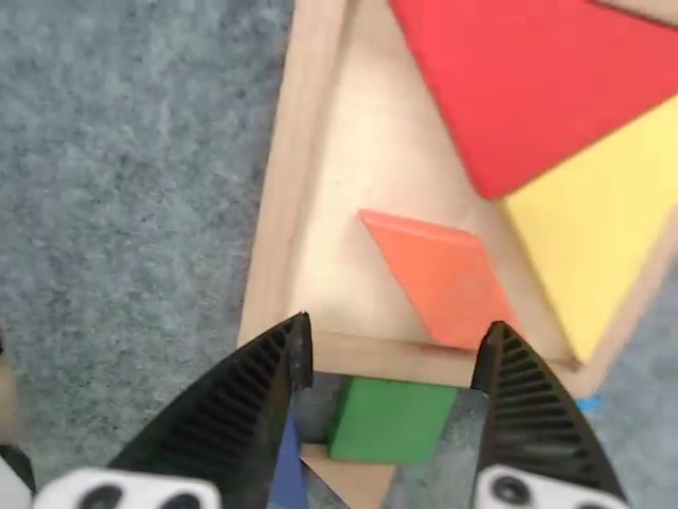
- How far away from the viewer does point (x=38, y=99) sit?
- About 11.6 cm from the camera.
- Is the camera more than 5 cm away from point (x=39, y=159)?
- Yes
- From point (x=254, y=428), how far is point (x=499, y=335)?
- Roughly 6.0 cm in a straight line.
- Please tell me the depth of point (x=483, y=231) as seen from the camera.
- The depth is 14.4 cm.
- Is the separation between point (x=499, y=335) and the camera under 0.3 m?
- Yes
